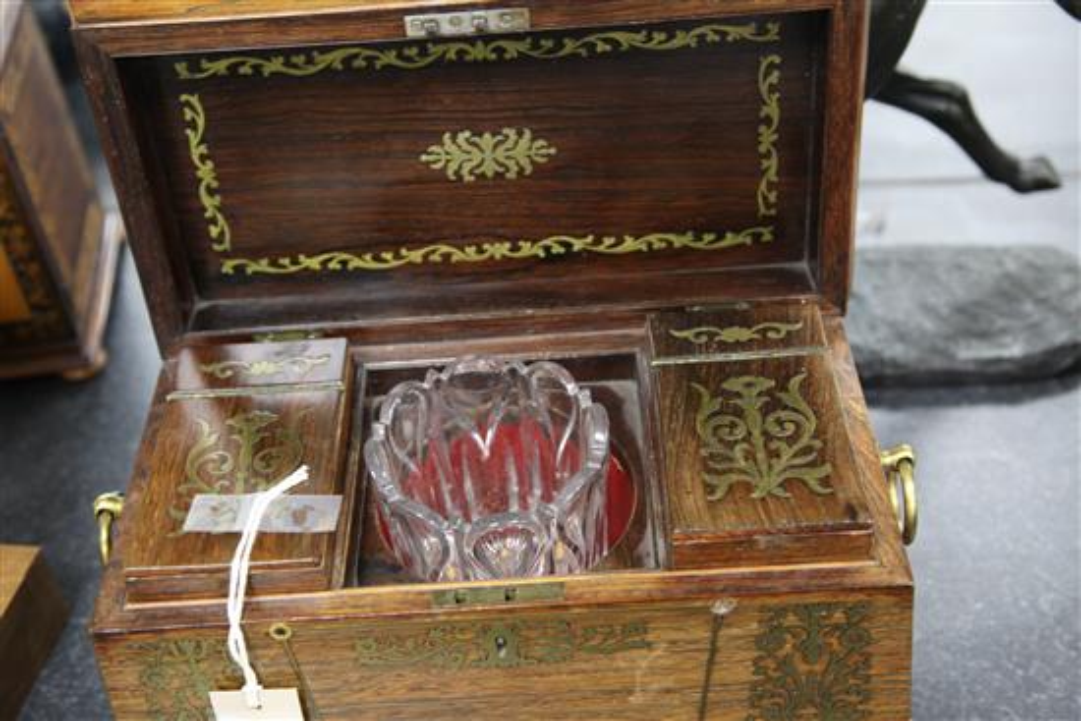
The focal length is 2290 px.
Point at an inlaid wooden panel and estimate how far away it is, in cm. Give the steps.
Position in the image: (482, 171)
Opposite edges: (140, 201), (812, 154)
Apparent span = sqrt((812 - 140)^2 + (201 - 154)^2) = 674 px
True span: about 29.2 cm
Depth = focal length * true span / apparent span = 2290 * 29.2 / 674 = 99.2 cm
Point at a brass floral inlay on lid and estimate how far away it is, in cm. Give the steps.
Position in the image: (468, 52)
Opposite edges: (179, 69), (775, 34)
Apparent span = sqrt((775 - 179)^2 + (69 - 34)^2) = 597 px
True span: about 24.9 cm
Depth = focal length * true span / apparent span = 2290 * 24.9 / 597 = 95.5 cm
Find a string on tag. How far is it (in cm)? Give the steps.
Position in the image: (242, 584)
Opposite edges: (248, 706), (278, 482)
Apparent span = sqrt((278 - 248)^2 + (706 - 482)^2) = 226 px
True span: about 8.7 cm
Depth = focal length * true span / apparent span = 2290 * 8.7 / 226 = 88.2 cm
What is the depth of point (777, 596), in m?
0.876
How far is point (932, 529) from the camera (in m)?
1.159
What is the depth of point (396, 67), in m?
0.962
